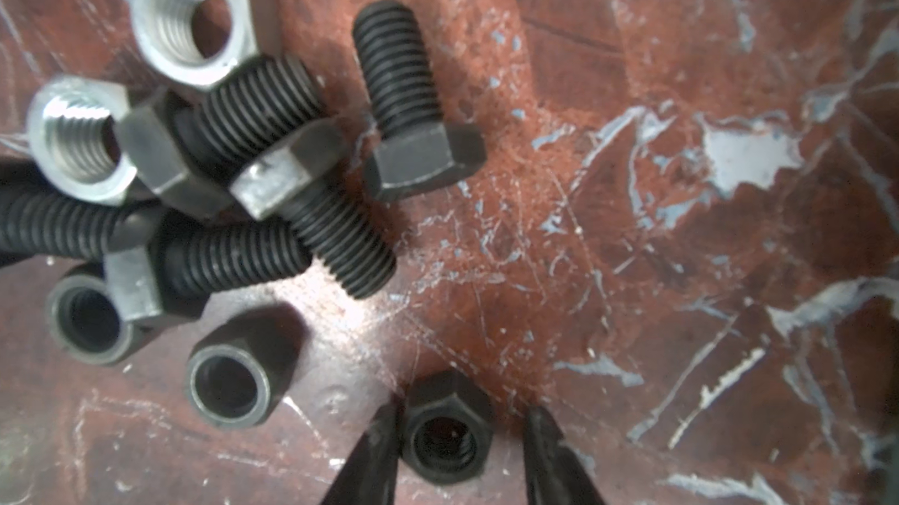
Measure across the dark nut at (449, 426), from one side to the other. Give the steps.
Real size ≈ 2.1 cm
Edges: (403, 426), (492, 426)
Apparent size = 492 - 403 = 89 px
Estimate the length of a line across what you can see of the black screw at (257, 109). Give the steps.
Real size ≈ 2.6 cm
Edges: (190, 155), (310, 75)
Apparent size = sqrt((310 - 190)^2 + (155 - 75)^2) = 144 px
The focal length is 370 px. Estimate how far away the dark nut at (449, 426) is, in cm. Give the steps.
Distance = focal length * real size / apparent size = 370 * 2.1 / 89 = 8.7 cm
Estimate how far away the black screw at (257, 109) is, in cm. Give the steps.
Distance = focal length * real size / apparent size = 370 * 2.6 / 144 = 6.7 cm
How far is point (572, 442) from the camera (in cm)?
9.7
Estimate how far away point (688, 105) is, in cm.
8.2
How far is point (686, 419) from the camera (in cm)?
9.4
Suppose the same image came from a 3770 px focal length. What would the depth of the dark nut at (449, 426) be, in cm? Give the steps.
Distance = focal length * real size / apparent size = 3770 * 2.1 / 89 = 89.0 cm
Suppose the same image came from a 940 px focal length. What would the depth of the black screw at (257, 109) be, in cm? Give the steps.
Distance = focal length * real size / apparent size = 940 * 2.6 / 144 = 17.0 cm
